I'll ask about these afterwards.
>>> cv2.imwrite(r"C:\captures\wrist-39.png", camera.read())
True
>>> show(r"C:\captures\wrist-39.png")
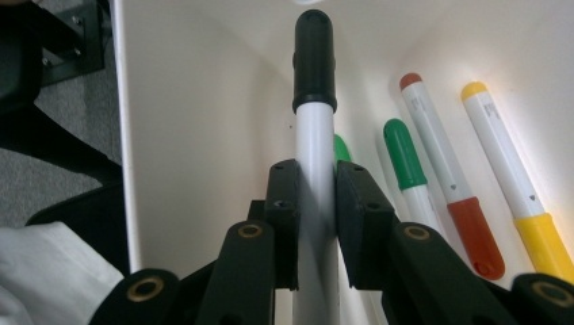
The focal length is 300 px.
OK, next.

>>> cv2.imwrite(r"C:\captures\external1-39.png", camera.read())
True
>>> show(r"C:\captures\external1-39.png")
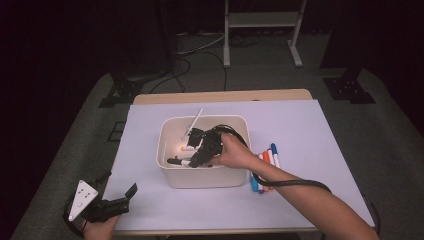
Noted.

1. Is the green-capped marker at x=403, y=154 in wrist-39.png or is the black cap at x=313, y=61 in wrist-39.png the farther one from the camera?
The green-capped marker
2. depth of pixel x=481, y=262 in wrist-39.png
0.164 m
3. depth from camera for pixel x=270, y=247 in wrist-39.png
0.062 m
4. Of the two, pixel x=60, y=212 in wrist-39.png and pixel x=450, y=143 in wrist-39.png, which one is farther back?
Pixel x=60, y=212 in wrist-39.png
